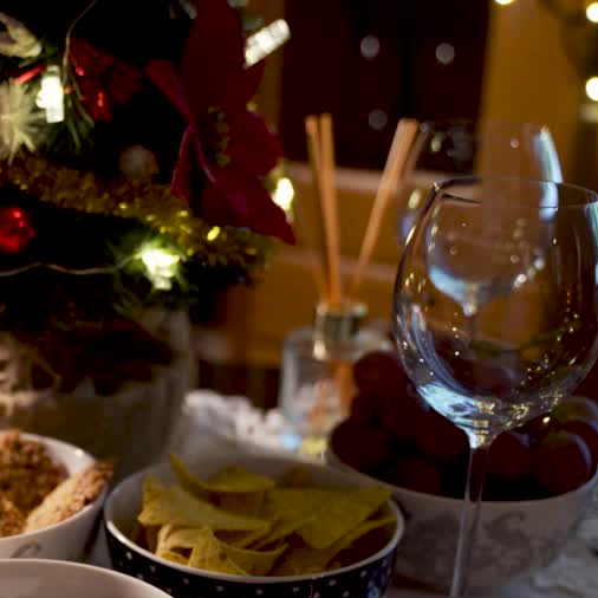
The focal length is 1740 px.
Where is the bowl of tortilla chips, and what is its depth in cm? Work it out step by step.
Pixel: (258, 537)
Endpoints: (104, 518), (395, 554)
Size in the image = sqrt((395 - 104)^2 + (554 - 518)^2) = 293 px
Real size ≈ 13.2 cm
Distance from the camera = focal length * real size / size in the image = 1740 * 13.2 / 293 = 78.4 cm
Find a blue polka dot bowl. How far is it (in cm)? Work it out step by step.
Pixel: (252, 592)
Endpoints: (104, 526), (388, 583)
Size in the image = sqrt((388 - 104)^2 + (583 - 526)^2) = 290 px
Real size ≈ 12.7 cm
Distance from the camera = focal length * real size / size in the image = 1740 * 12.7 / 290 = 76.2 cm
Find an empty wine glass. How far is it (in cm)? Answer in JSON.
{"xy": [493, 364], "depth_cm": 74.9}
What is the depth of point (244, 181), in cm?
87.1
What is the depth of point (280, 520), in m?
0.80
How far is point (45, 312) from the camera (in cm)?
91.7
